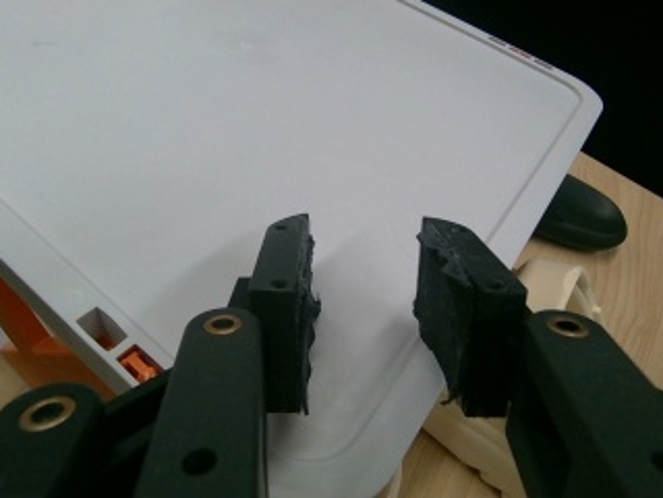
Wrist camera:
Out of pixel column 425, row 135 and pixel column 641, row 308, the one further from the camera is pixel column 641, row 308.
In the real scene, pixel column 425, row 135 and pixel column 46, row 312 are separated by 13.4 cm, point to point.
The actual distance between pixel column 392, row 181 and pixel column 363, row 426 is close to 8.5 cm.
